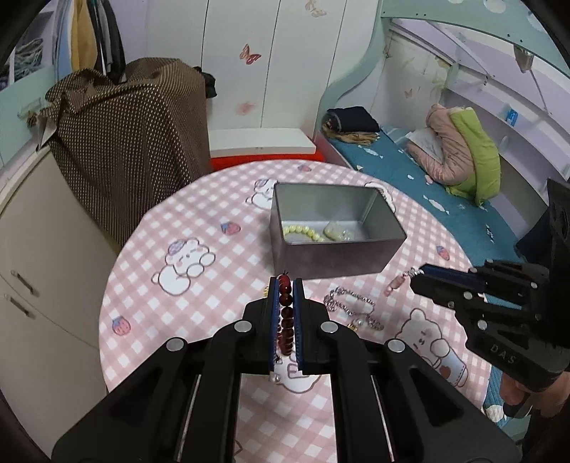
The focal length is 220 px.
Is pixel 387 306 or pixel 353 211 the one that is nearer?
pixel 387 306

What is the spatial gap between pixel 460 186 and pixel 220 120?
153.5cm

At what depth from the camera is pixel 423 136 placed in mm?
1150

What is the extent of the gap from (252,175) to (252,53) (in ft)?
3.510

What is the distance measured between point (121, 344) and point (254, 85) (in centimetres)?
135.3

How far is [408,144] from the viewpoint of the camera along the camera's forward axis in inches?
48.92

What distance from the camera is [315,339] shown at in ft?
0.249

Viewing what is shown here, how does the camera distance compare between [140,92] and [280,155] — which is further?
[280,155]

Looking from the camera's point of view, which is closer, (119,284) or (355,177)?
(119,284)

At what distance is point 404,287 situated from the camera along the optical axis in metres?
0.249

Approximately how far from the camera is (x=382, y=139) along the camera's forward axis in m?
1.366

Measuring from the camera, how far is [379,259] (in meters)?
0.238

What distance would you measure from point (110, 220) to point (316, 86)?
134.9cm

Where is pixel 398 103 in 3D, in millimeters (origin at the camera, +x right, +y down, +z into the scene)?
(873, -975, 1330)

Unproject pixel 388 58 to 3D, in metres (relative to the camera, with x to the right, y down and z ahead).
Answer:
(0.717, -1.191, 1.047)

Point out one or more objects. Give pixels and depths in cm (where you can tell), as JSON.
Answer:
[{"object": "yellow bead bracelet", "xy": [303, 230]}, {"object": "checked table", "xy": [185, 320], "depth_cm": 19.2}, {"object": "silver chain", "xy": [351, 303]}]

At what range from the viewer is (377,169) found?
1046 millimetres

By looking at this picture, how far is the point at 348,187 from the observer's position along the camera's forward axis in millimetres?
270
